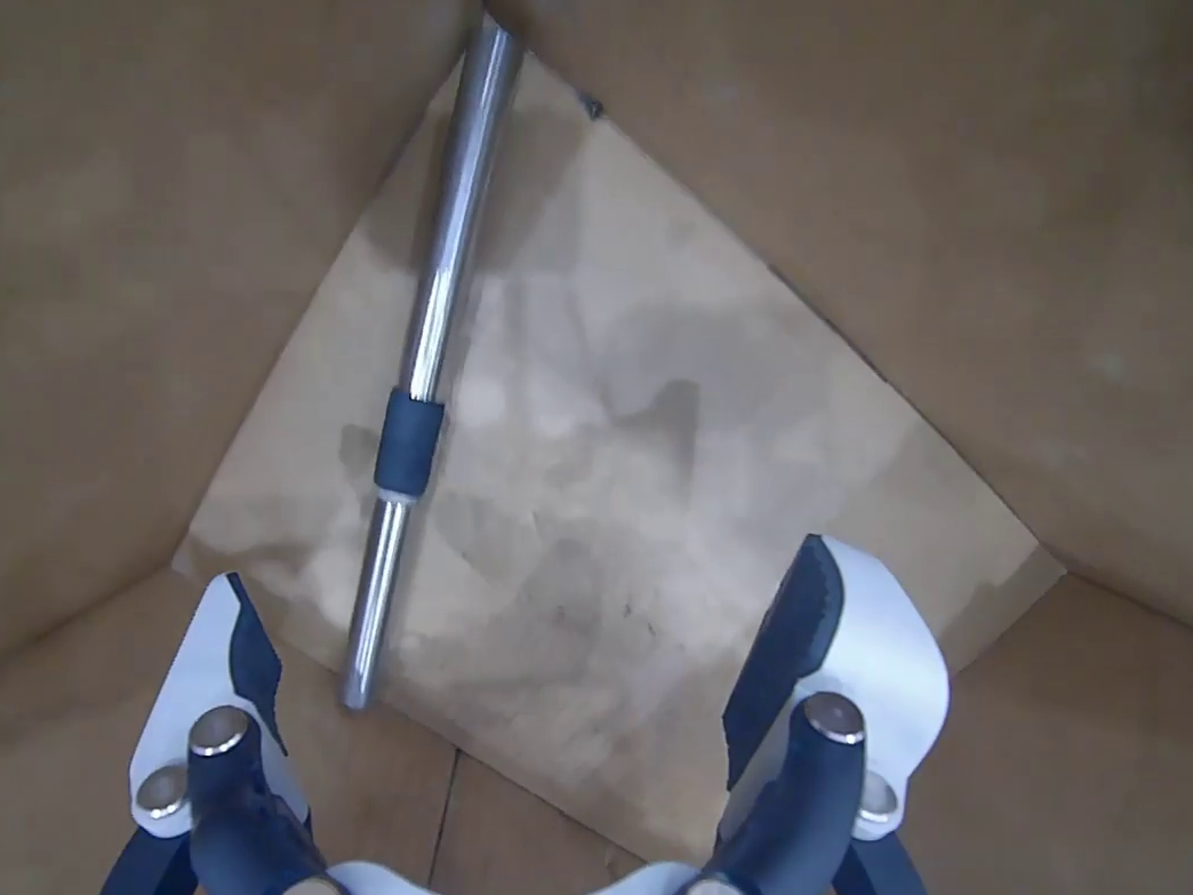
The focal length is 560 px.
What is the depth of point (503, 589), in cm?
22.8
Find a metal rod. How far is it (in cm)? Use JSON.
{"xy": [418, 375], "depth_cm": 19.1}
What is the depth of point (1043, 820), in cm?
17.8
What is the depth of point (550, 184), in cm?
18.0
